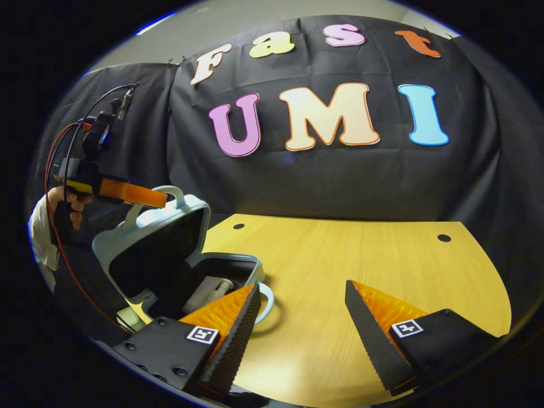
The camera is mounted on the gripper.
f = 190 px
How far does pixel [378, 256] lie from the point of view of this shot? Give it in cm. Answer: About 47.1 cm
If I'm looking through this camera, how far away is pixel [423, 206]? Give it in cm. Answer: About 56.8 cm
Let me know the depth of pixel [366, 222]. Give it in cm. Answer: About 68.9 cm
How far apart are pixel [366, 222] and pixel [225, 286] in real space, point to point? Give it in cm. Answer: About 61.0 cm
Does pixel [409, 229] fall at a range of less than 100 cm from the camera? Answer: Yes
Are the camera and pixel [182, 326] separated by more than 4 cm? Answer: Yes
